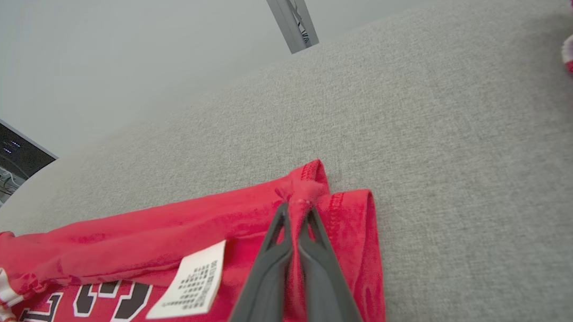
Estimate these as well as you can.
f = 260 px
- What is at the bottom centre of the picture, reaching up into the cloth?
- Dark gripper fingers
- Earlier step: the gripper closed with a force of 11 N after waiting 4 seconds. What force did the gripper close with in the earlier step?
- 11 N
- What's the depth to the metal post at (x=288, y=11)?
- Roughly 56.1 cm.
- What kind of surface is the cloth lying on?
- It is lying on a grey, fabric-like surface.
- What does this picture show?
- A dark two-fingered gripper is pinching a piece of red fabric with black and white lettering over a grey surface.
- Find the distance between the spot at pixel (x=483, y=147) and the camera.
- That's 12.9 cm.
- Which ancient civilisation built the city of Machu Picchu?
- The Inca civilisation built Machu Picchu.
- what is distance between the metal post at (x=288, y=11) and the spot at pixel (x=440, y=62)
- About 45.1 cm.
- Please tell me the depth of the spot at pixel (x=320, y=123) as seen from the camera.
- About 20.2 cm from the camera.
